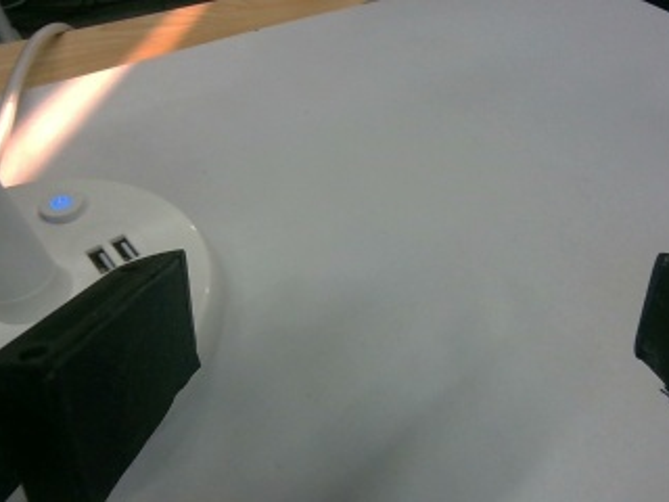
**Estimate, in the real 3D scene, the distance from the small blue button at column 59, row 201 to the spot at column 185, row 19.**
~270 mm

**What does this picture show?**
A pale grey-white surface seen between two dark gripper jaws, with a round white base that has a button and two USB ports on the left, and a wooden edge behind it.

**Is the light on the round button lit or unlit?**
Lit

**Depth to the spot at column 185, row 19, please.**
~388 mm

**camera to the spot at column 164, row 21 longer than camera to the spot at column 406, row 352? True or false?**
true

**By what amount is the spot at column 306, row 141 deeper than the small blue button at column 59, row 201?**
~86 mm

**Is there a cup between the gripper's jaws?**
No

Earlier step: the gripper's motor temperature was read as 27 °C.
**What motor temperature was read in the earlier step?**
27 °C

